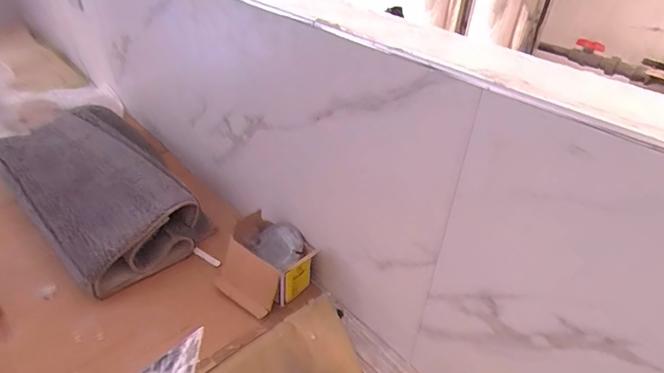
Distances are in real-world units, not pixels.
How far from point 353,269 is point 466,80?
413 mm

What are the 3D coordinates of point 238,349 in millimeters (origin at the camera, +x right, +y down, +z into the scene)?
(-158, 276, 711)

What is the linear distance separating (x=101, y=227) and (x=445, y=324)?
64.8 cm

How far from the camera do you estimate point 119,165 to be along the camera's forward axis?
0.917m

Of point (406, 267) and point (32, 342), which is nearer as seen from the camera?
point (406, 267)

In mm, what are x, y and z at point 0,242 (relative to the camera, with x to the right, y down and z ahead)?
(-739, 124, 936)

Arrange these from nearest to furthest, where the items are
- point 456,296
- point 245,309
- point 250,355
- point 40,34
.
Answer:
point 456,296 → point 250,355 → point 245,309 → point 40,34

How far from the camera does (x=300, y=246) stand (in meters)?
0.804

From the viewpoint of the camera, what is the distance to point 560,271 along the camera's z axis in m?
0.437

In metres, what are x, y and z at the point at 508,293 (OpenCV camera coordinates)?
(0.208, 0.126, 0.495)

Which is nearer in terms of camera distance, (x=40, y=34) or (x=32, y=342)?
(x=32, y=342)

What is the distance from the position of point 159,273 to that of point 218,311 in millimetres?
163

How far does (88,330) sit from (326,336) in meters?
0.427

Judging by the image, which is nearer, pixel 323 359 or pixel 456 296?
pixel 456 296

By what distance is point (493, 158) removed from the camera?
45.0 cm

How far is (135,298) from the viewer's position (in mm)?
816

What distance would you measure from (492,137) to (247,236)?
1.785 ft

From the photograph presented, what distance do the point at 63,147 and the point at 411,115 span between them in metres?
0.888

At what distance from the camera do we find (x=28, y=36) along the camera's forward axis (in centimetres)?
135.3

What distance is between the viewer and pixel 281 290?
77.2cm

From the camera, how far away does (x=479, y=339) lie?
0.571 metres

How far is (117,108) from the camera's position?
1.372m

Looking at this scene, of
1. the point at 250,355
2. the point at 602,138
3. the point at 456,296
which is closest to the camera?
the point at 602,138
